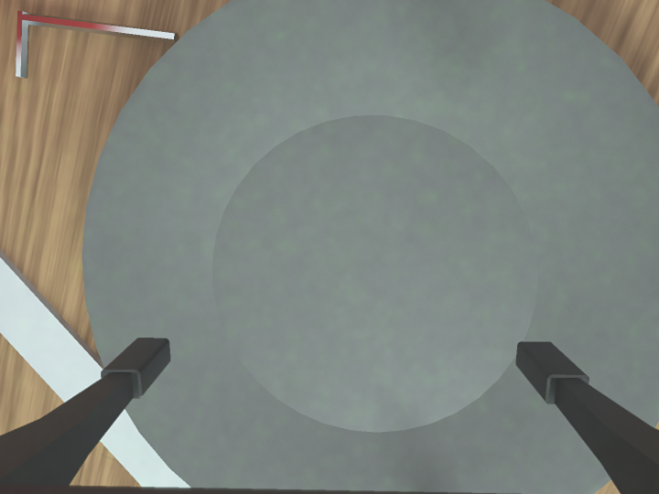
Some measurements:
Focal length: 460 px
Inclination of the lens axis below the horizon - 78°
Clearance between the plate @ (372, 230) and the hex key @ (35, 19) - 0.019 meters
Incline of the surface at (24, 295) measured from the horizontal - 0°
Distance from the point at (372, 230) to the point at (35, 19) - 0.173 meters
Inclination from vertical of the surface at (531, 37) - 70°
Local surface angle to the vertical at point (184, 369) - 70°
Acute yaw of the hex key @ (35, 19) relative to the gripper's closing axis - 9°
